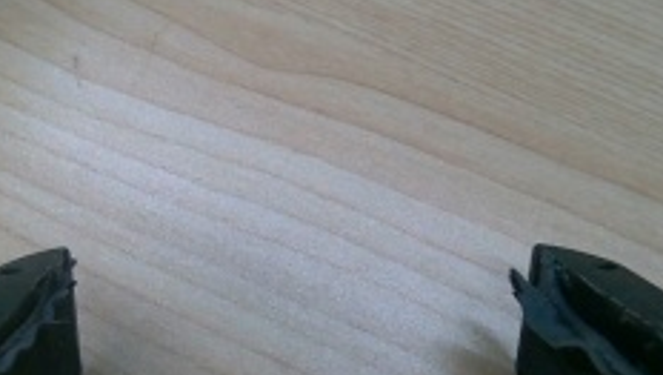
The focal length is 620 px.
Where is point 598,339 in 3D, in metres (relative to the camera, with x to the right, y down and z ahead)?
(0.033, 0.019, 0.080)

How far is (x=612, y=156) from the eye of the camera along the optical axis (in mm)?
137

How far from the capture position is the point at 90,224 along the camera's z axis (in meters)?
0.11

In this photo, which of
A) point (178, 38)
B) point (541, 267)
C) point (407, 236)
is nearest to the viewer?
point (541, 267)

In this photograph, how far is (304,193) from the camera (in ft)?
0.40

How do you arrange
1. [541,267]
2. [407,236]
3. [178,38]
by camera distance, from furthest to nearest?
[178,38], [407,236], [541,267]

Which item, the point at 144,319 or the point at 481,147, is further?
the point at 481,147

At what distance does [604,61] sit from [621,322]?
9.1cm

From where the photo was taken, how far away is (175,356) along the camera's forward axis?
10.0 cm

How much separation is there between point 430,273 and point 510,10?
0.08 m

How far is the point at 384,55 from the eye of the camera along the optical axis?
0.477 ft

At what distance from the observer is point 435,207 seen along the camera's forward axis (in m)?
0.12

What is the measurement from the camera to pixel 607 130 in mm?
140

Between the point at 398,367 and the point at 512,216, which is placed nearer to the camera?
the point at 398,367

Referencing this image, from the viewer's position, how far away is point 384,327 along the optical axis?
0.354ft

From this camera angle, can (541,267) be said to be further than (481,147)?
No

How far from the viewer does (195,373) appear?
99 millimetres

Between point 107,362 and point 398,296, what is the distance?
0.05 meters

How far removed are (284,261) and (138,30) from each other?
2.67 inches

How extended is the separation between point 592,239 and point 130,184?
0.09 metres

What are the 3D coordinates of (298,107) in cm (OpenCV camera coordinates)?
(-0.7, -1.7, 13.4)

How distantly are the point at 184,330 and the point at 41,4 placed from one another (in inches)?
3.56

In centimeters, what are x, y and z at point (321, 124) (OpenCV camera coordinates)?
(-0.3, -1.3, 13.2)
